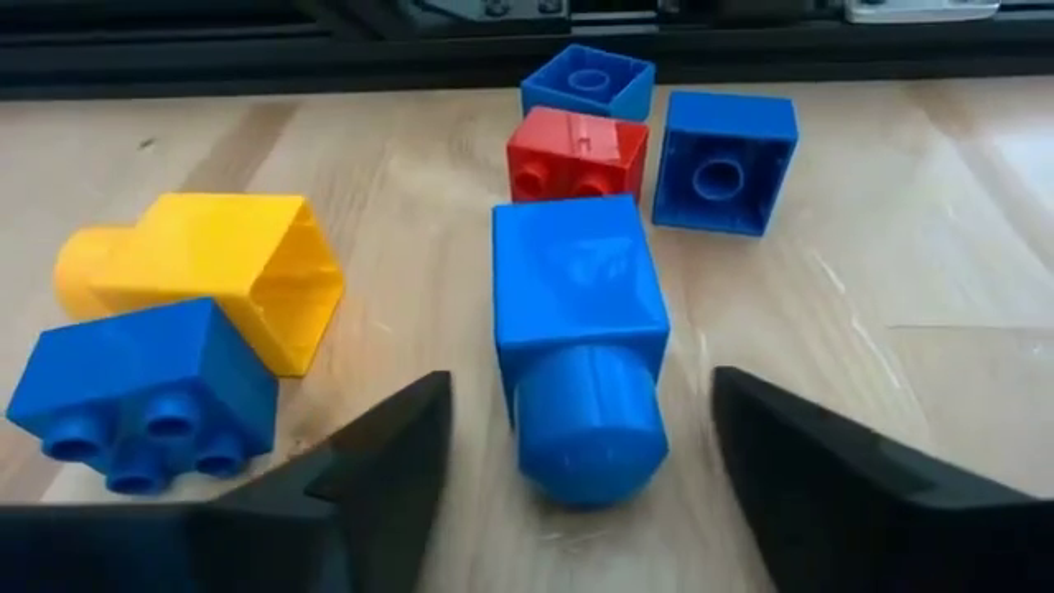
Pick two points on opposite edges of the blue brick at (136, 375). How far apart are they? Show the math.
Physical span ≈ 3.6 cm
Edge pixels: (123, 313), (161, 489)
Apparent span = √((161 − 123)² + (489 − 313)²) = 180 px
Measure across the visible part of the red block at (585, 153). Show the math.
Physical span ≈ 3.3 cm
Edge pixels: (507, 152), (644, 154)
Apparent span = √((644 − 507)² + (154 − 152)²) = 137 px
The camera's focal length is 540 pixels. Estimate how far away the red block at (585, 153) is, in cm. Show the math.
Distance from the camera = focal length × physical span ÷ apparent span = 540 × 3.3 ÷ 137 = 13.0 cm
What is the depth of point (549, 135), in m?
0.132
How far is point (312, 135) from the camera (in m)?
0.198
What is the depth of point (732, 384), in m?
0.098
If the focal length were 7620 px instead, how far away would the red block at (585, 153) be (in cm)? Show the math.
Distance from the camera = focal length × physical span ÷ apparent span = 7620 × 3.3 ÷ 137 = 183.5 cm
